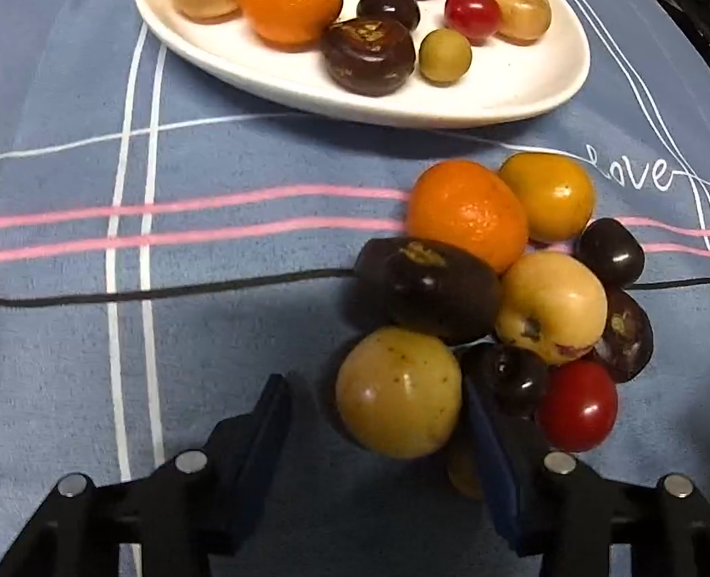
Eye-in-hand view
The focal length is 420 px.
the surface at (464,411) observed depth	11 cm
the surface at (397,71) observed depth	16 cm
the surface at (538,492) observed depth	7 cm
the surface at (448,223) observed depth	13 cm
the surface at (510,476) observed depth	7 cm
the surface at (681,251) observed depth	18 cm
